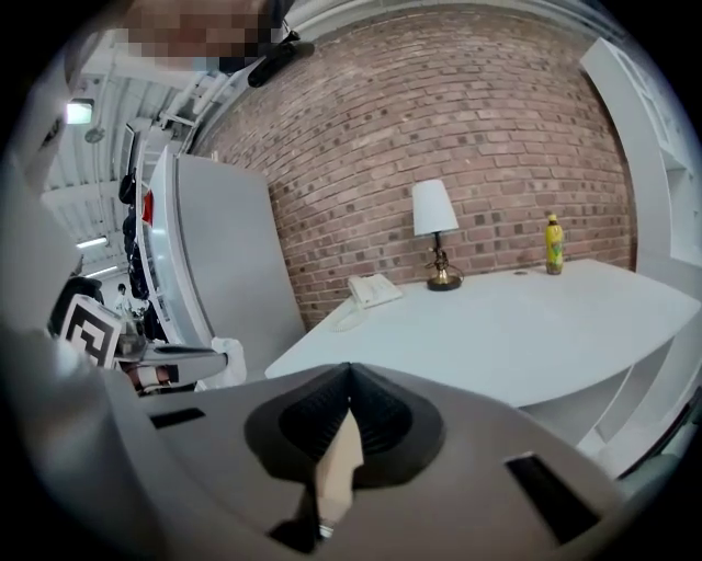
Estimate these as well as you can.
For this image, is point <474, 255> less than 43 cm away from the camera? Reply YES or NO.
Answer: NO.
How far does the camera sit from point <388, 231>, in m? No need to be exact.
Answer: 0.72
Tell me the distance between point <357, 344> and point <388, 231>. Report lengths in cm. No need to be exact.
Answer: 53
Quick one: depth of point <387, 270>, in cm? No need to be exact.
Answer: 76
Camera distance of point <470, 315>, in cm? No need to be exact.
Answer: 36
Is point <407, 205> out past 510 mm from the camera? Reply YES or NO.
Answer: YES.
